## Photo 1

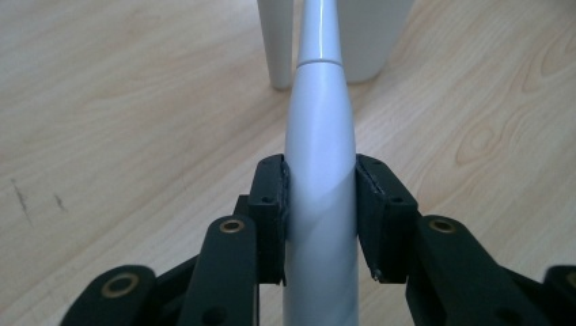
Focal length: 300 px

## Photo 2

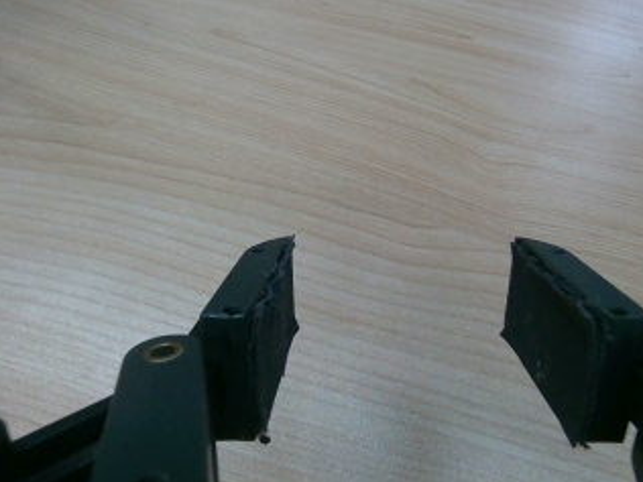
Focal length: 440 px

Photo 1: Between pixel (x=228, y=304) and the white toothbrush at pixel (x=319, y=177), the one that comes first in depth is pixel (x=228, y=304).
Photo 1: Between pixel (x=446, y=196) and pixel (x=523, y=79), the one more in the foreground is pixel (x=446, y=196).
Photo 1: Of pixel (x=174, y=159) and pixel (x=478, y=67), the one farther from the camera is pixel (x=478, y=67).
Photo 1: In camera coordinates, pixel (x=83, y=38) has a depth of 10.5 in.
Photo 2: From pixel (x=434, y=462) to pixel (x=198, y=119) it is 6.9 in.
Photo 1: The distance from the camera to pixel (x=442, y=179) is 8.4 in.
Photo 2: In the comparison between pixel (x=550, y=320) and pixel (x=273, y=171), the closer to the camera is pixel (x=550, y=320).
